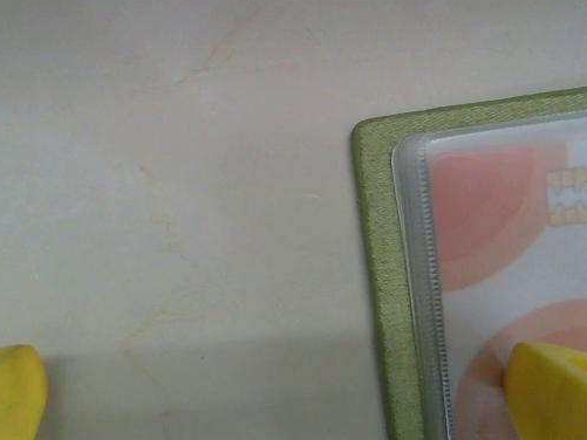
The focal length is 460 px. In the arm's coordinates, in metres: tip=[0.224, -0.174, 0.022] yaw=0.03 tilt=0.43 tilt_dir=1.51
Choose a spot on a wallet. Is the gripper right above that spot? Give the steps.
Wallet: pixel (391, 291)
Going straight down, the gripper lands at: (271, 353)
Offset right in the picture: about 0.026 m
Offset up in the picture: about 0.014 m
Picture right, in the arm's axes = (cos(yaw), sin(yaw)) = (cos(0.03), sin(0.03)) = (1.000, 0.030)
Picture up, in the arm's axes = (-sin(yaw), cos(yaw)) = (-0.030, 1.000)
Move = offset right * picture right + offset up * picture up = 0.026 * (1.000, 0.030) + 0.014 * (-0.030, 1.000) = (0.026, 0.015) m
Target = tip + move = (0.224, -0.174) + (0.026, 0.015) = (0.250, -0.159) m
Distance to move = sqrt(0.026^2 + 0.015^2) = 0.030 m
Lined up (within 0.02 m)? 0.030 >= 0.02, so no
